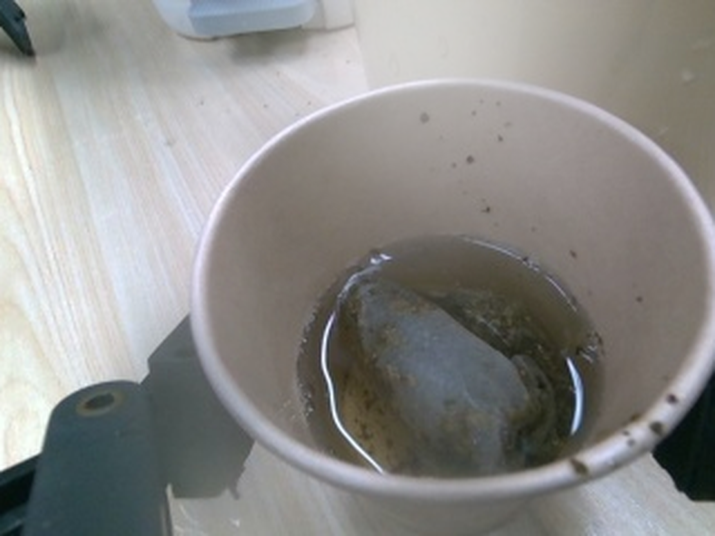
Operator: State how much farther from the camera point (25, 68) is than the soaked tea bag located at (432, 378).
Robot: Compared with the soaked tea bag located at (432, 378), point (25, 68) is farther from the lens by 23.8 cm.
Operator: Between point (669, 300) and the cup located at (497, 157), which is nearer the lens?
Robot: Of the cup located at (497, 157) and point (669, 300), the shallower in depth is point (669, 300).
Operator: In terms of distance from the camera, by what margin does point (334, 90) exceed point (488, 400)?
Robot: Seen from the camera, point (334, 90) lies further off than point (488, 400) by about 17.0 cm.
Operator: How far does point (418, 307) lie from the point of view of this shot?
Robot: The z-distance from the camera to point (418, 307) is 9.3 cm.
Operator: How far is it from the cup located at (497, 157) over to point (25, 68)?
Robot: The vector from the cup located at (497, 157) to point (25, 68) has a length of 34.7 cm.
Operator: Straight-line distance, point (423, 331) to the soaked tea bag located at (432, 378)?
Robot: In the real scene, point (423, 331) and the soaked tea bag located at (432, 378) are separated by 1.0 cm, point to point.
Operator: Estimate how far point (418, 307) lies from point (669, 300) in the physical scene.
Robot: The direct distance between point (669, 300) and point (418, 307) works out to 4.2 cm.
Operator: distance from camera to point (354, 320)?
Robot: The depth of point (354, 320) is 9.4 cm.
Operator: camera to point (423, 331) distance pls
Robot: Seen from the camera, point (423, 331) lies at a depth of 9.0 cm.
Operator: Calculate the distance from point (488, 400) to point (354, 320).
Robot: The segment joining point (488, 400) and point (354, 320) has a length of 2.9 cm.
